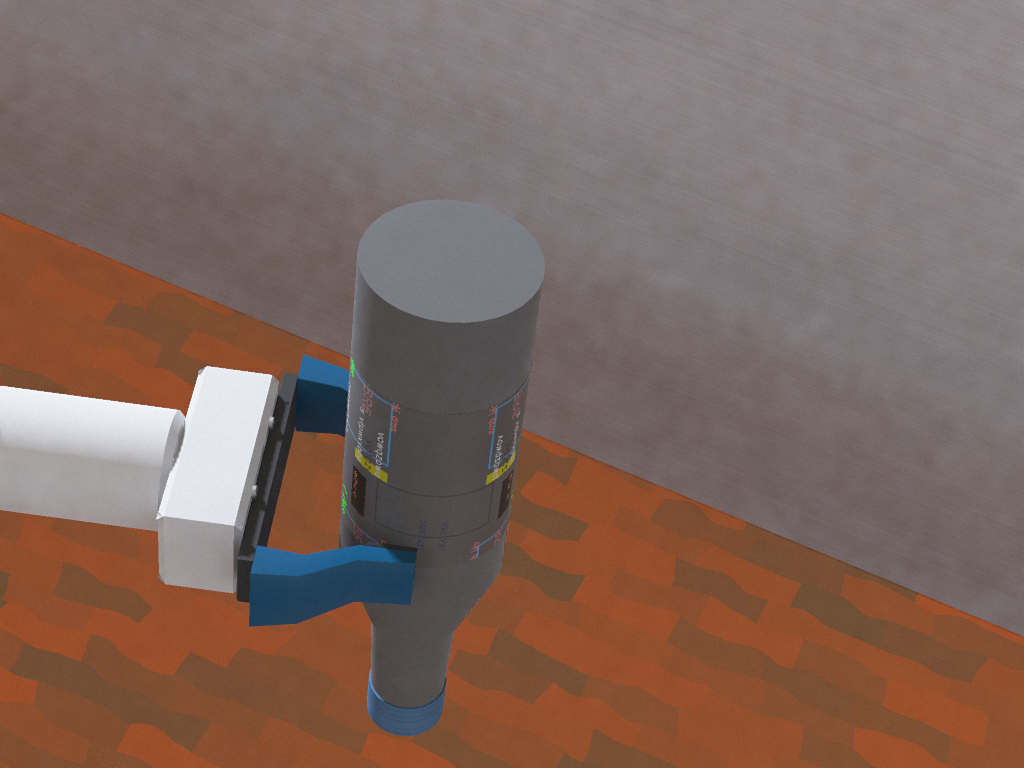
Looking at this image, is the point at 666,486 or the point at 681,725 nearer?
the point at 681,725

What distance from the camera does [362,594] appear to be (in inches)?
28.96

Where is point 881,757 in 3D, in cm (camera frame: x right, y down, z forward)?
(17.6, 17.8, 101.6)

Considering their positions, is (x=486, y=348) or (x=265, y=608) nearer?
(x=486, y=348)

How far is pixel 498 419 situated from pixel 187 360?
44.1 centimetres

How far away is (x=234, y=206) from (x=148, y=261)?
0.140 m

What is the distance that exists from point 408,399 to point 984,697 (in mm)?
459

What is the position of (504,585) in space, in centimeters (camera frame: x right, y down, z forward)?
(-0.4, 9.9, 105.2)

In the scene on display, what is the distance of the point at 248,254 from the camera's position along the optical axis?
1.376 metres

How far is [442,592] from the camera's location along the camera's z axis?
748mm

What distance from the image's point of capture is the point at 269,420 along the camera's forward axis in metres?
0.761

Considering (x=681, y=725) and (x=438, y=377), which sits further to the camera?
(x=681, y=725)

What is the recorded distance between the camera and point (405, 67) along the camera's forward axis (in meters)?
1.125

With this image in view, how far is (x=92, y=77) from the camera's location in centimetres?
127.4

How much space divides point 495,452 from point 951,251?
16.56 inches

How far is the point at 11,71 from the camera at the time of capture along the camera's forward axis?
1310 millimetres

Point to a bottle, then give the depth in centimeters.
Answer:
(435, 427), 69.0 centimeters

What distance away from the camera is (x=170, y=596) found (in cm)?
104.3
